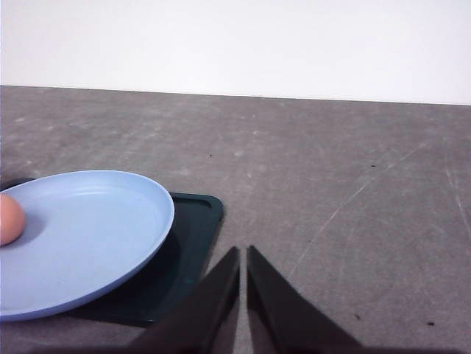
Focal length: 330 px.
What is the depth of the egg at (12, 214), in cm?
29.9
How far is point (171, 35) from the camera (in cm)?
66.7
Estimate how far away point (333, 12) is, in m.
0.611
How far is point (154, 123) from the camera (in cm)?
57.7
